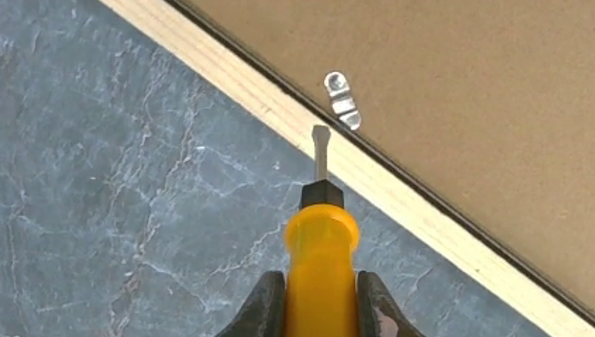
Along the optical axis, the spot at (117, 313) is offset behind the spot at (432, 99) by 0.080 metres.
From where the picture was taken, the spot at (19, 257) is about 0.306 metres away.
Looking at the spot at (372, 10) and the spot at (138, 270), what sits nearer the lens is the spot at (372, 10).
